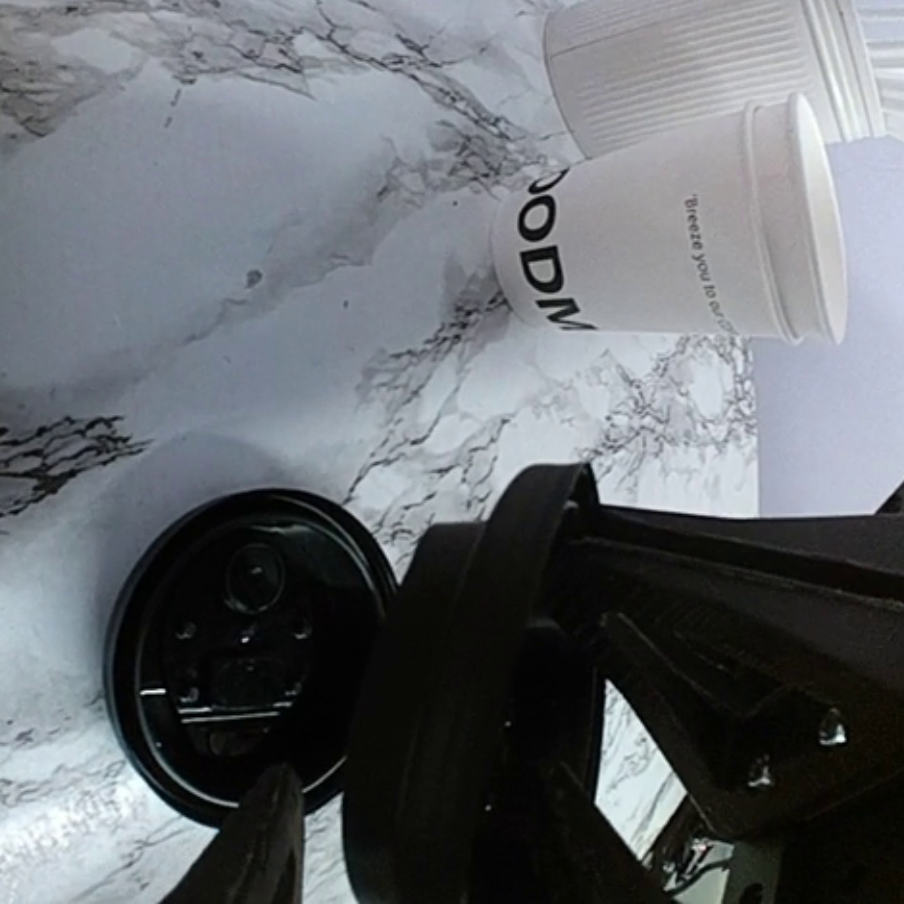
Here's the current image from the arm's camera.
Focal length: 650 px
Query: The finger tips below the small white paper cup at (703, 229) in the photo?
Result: Yes.
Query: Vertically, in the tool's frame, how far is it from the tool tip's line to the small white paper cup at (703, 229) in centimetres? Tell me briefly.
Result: Offset is 7.6cm up.
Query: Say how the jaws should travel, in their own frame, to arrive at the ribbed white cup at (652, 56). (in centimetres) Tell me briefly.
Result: Head 11.1cm to the right, 15.2cm up and 24.0cm forward.
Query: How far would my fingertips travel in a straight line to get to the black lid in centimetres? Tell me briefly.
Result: About 8.8cm straight-line.
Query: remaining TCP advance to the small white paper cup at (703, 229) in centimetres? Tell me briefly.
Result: Still 13.1cm.
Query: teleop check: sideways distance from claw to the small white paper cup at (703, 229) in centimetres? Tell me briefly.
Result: From here, 9.0cm to the right.
